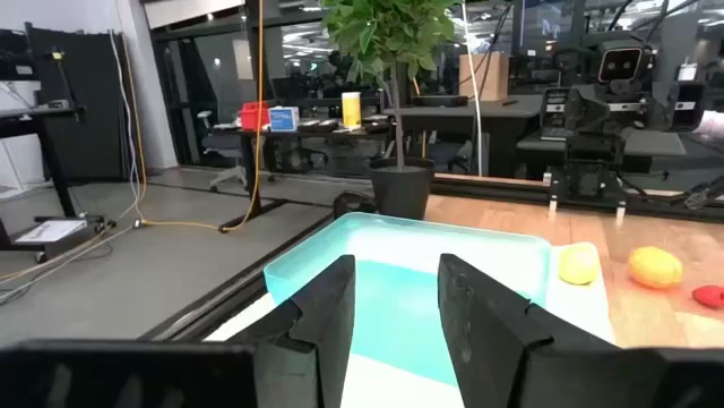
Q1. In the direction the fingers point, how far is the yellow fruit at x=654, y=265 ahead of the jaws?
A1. 26.9 centimetres

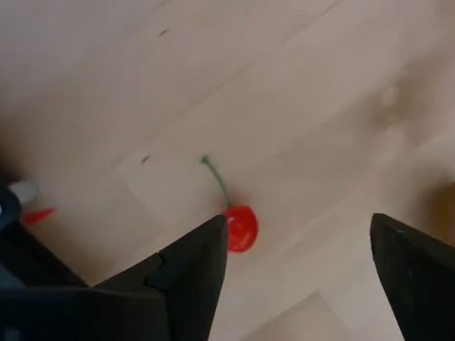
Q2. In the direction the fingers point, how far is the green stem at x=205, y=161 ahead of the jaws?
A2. 6.2 centimetres

